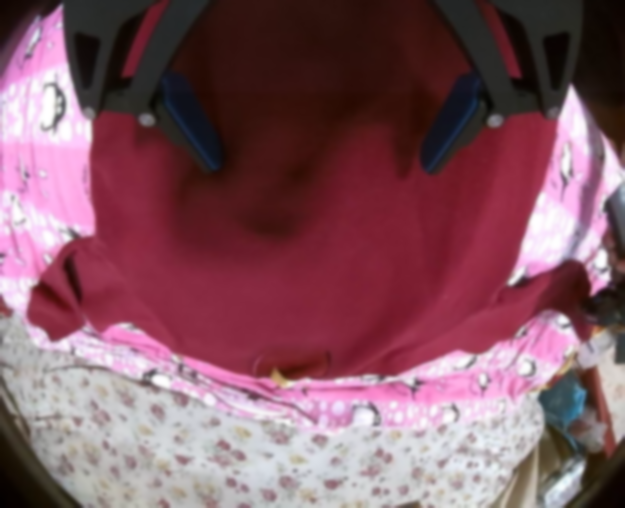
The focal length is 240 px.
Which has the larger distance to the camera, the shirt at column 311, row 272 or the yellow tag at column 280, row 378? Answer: yellow tag
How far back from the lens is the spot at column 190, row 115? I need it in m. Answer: 0.074
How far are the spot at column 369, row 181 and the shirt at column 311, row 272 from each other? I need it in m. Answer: 0.073
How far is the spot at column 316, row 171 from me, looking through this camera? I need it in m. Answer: 0.124
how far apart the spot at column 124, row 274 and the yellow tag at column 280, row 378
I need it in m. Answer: 0.211
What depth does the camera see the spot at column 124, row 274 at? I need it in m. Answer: 0.150
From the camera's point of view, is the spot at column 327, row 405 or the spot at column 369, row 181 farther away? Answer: spot at column 327, row 405
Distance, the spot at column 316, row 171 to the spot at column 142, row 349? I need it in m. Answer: 0.356
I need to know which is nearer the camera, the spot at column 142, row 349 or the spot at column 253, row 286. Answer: spot at column 253, row 286
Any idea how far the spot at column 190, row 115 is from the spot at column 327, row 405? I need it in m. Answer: 0.370
